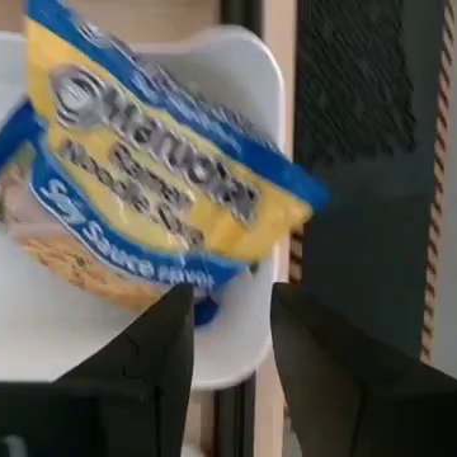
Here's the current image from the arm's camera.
Find the gripper displacement, left-right and up-down in the camera view, that aligns it with the packet. Left by 3.5 cm, up by 1.8 cm
How much further along its pointing direction must the tool tip go to reach the level of the packet? Approx. 5.7 cm
